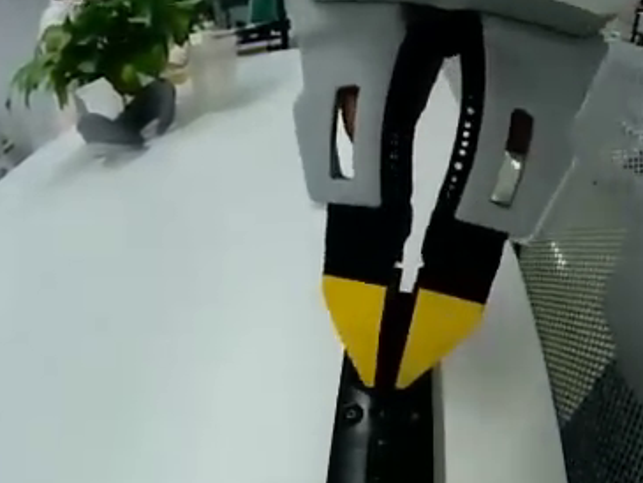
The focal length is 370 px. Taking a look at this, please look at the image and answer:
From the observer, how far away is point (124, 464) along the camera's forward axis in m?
0.131

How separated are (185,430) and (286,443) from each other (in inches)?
1.90

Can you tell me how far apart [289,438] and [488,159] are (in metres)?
0.126

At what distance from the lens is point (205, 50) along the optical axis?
52.3cm

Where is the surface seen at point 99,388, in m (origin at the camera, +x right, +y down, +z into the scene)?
(-0.126, 0.071, 0.167)

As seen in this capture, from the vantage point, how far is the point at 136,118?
53.8 centimetres

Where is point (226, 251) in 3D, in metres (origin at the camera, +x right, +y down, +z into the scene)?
(-0.065, 0.005, 0.250)

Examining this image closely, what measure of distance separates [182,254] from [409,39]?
0.215 meters

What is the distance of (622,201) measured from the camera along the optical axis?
168 millimetres

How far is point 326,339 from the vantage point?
0.177 m

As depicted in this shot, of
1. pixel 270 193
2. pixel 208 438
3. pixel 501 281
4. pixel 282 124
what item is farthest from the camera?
pixel 282 124

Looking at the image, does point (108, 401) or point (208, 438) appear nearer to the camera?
point (208, 438)

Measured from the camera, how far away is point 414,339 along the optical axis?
113mm

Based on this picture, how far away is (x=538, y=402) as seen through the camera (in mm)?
130

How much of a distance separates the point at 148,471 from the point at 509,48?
199 mm

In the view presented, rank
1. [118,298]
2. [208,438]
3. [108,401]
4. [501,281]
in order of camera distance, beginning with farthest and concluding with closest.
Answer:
[118,298]
[501,281]
[108,401]
[208,438]

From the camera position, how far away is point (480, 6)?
7.4cm

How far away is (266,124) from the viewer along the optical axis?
0.486 m

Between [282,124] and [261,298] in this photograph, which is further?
[282,124]

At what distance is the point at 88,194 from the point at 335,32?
432 mm

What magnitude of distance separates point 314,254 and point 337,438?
129 millimetres

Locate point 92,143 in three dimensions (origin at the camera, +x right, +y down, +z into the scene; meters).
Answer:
(-0.328, -0.153, 0.447)

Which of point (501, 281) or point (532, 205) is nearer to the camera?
point (532, 205)
